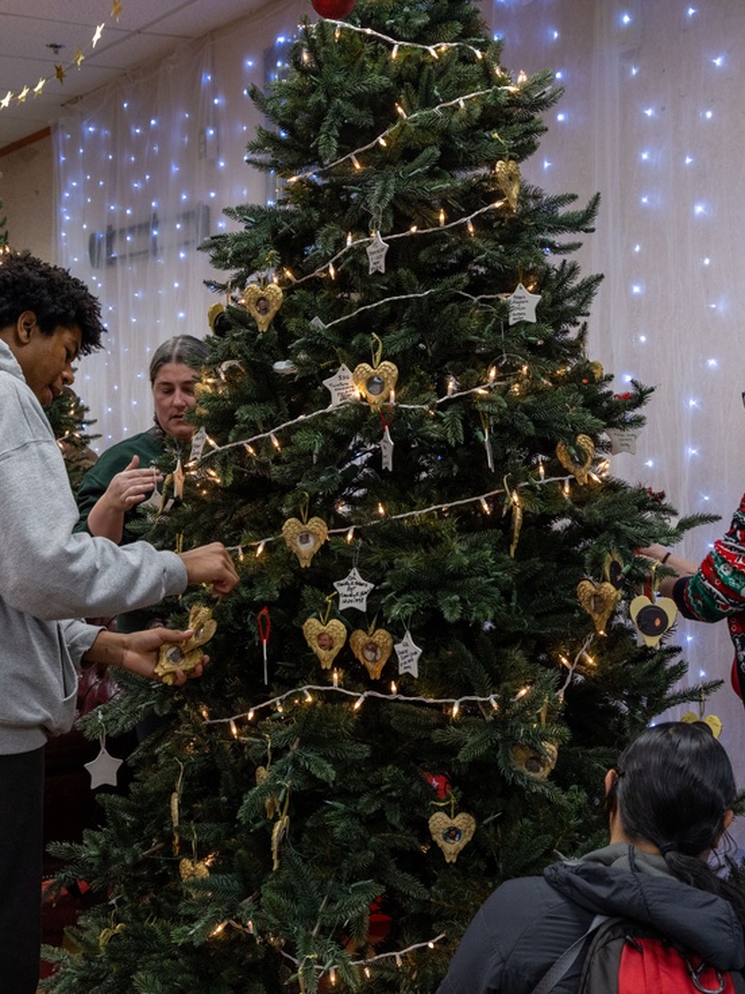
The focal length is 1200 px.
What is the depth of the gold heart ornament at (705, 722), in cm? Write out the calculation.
Edge pixels: (681, 716), (720, 735)
Actual size ≈ 8.0 cm
Size in pixels = √((720 − 681)² + (735 − 716)²) = 43 px
Distance = focal length × actual size ÷ size in pixels = 1200 × 8.0 ÷ 43 = 223.3 cm
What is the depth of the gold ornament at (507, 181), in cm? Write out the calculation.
Edge pixels: (500, 159), (513, 209)
Actual size ≈ 9.2 cm
Size in pixels = √((513 − 500)² + (209 − 159)²) = 52 px
Distance = focal length × actual size ÷ size in pixels = 1200 × 9.2 ÷ 52 = 212.3 cm
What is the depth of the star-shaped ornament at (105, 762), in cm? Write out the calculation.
Edge pixels: (101, 739), (101, 787)
Actual size ≈ 10.0 cm
Size in pixels = 787 − 739 = 48 px
Distance = focal length × actual size ÷ size in pixels = 1200 × 10.0 ÷ 48 = 250.0 cm
